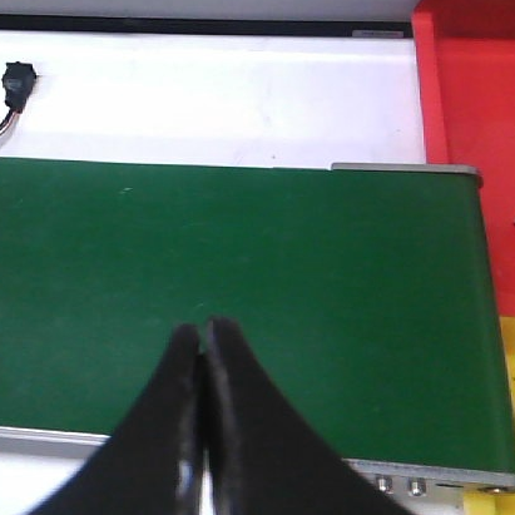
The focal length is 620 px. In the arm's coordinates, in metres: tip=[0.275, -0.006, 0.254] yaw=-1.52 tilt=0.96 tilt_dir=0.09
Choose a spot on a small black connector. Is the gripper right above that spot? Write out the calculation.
Small black connector: at (20, 75)
Going straight down, the gripper lands at: (242, 512)
Error right in the picture ≈ -0.154 m
Error up in the picture ≈ 0.308 m
Picture right, in the arm's axes = (cos(yaw), sin(yaw)) = (cos(-1.52), sin(-1.52)) = (0.051, -0.999)
Picture up, in the arm's axes = (-sin(yaw), cos(yaw)) = (0.999, 0.051)
Move = error right × picture right + error up × picture up = -0.154 × (0.051, -0.999) + 0.308 × (0.999, 0.051) = (0.300, 0.170) m
Target = tip + move = (0.275, -0.006) + (0.300, 0.170) = (0.575, 0.164) m
Distance to move = √(0.300² + 0.170²) = 0.345 m
Lined up (within 0.02 m)? 0.345 ≥ 0.02, so no
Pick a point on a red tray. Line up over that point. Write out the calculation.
Red tray: at (510, 59)
Going straight down, the gripper lands at: (242, 512)
Error right in the picture ≈ 0.207 m
Error up in the picture ≈ 0.297 m
Picture right, in the arm's axes = (cos(yaw), sin(yaw)) = (cos(-1.52), sin(-1.52)) = (0.051, -0.999)
Picture up, in the arm's axes = (-sin(yaw), cos(yaw)) = (0.999, 0.051)
Move = error right × picture right + error up × picture up = 0.207 × (0.051, -0.999) + 0.297 × (0.999, 0.051) = (0.307, -0.192) m
Target = tip + move = (0.275, -0.006) + (0.307, -0.192) = (0.582, -0.198) m
Distance to move = √(0.307² + (-0.192)²) = 0.362 m
Lined up before the move (within 0.02 m)? 0.362 ≥ 0.02, so no
